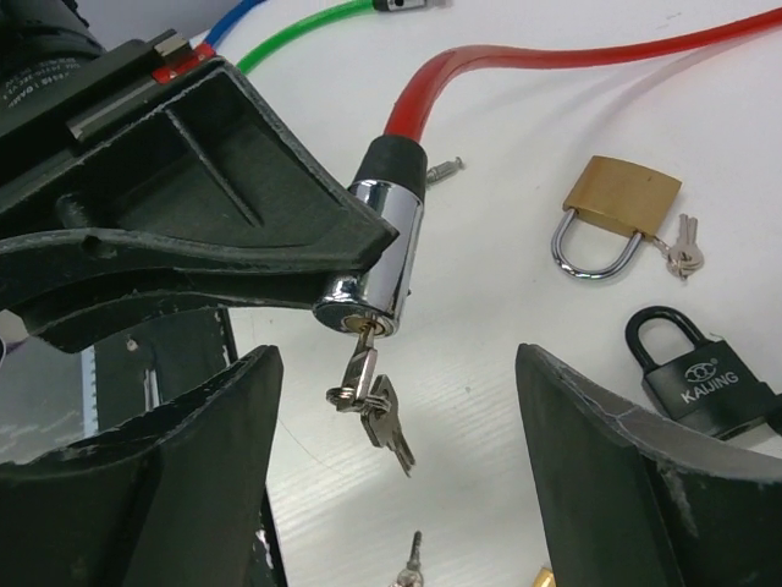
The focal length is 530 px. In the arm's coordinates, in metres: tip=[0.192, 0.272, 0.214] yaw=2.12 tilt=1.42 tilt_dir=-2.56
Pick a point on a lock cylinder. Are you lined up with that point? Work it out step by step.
Lock cylinder: at (378, 275)
Where the gripper would land, going straight down: (398, 354)
Error right in the image ≈ -0.001 m
Error up in the image ≈ 0.016 m
Image right, in the arm's axes = (cos(yaw), sin(yaw)) = (cos(2.12), sin(2.12)) = (-0.522, 0.853)
Image up, in the arm's axes = (-sin(yaw), cos(yaw)) = (-0.853, -0.522)
Move = error right × image right + error up × image up = -0.001 × (-0.522, 0.853) + 0.016 × (-0.853, -0.522) = (-0.013, -0.009) m
New position = tip + move = (0.192, 0.272) + (-0.013, -0.009) = (0.179, 0.263) m
Length of the move = √((-0.013)² + (-0.009)²) = 0.016 m
Lined up (within 0.02 m)? 0.016 < 0.02, so yes
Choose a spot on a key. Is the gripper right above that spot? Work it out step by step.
Key: at (359, 367)
Where the gripper would land, going straight down: (398, 354)
Error right in the image ≈ -0.007 m
Error up in the image ≈ -0.007 m
Image right, in the arm's axes = (cos(yaw), sin(yaw)) = (cos(2.12), sin(2.12)) = (-0.522, 0.853)
Image up, in the arm's axes = (-sin(yaw), cos(yaw)) = (-0.853, -0.522)
Move = error right × image right + error up × image up = -0.007 × (-0.522, 0.853) + (-0.007) × (-0.853, -0.522) = (0.010, -0.002) m
New position = tip + move = (0.192, 0.272) + (0.010, -0.002) = (0.202, 0.270) m
Length of the move = √(0.010² + (-0.002)²) = 0.010 m
Lined up (within 0.02 m)? 0.010 < 0.02, so yes
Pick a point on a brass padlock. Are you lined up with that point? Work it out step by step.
Brass padlock: at (616, 202)
Where the gripper would land, going straight down: (398, 354)
Error right in the image ≈ 0.112 m
Error up in the image ≈ 0.185 m
Image right, in the arm's axes = (cos(yaw), sin(yaw)) = (cos(2.12), sin(2.12)) = (-0.522, 0.853)
Image up, in the arm's axes = (-sin(yaw), cos(yaw)) = (-0.853, -0.522)
Move = error right × image right + error up × image up = 0.112 × (-0.522, 0.853) + 0.185 × (-0.853, -0.522) = (-0.216, -0.001) m
New position = tip + move = (0.192, 0.272) + (-0.216, -0.001) = (-0.024, 0.271) m
Length of the move = √((-0.216)² + (-0.001)²) = 0.216 m
Lined up (within 0.02 m)? 0.216 ≥ 0.02, so no
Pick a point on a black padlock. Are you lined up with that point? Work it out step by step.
Black padlock: at (704, 380)
Where the gripper would land, going straight down: (398, 354)
Error right in the image ≈ 0.131 m
Error up in the image ≈ 0.046 m (measured parallel to the ground, though from here the point appears below the landing spot)
Image right, in the arm's axes = (cos(yaw), sin(yaw)) = (cos(2.12), sin(2.12)) = (-0.522, 0.853)
Image up, in the arm's axes = (-sin(yaw), cos(yaw)) = (-0.853, -0.522)
Move = error right × image right + error up × image up = 0.131 × (-0.522, 0.853) + 0.046 × (-0.853, -0.522) = (-0.108, 0.088) m
New position = tip + move = (0.192, 0.272) + (-0.108, 0.088) = (0.084, 0.360) m
Length of the move = √((-0.108)² + 0.088²) = 0.139 m
Lined up (within 0.02 m)? 0.139 ≥ 0.02, so no
